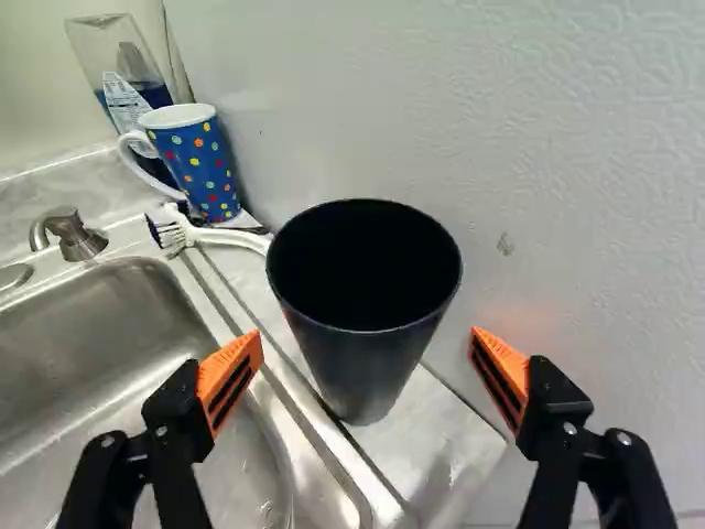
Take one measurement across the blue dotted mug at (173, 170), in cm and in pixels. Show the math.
Actual size ~ 12.6 cm
Edge pixels: (143, 180), (228, 153)
Size in the image = sqrt((228 - 143)**2 + (180 - 153)**2) = 89 px
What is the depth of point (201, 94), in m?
0.37
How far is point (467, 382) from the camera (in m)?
0.22
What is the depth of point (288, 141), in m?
0.25
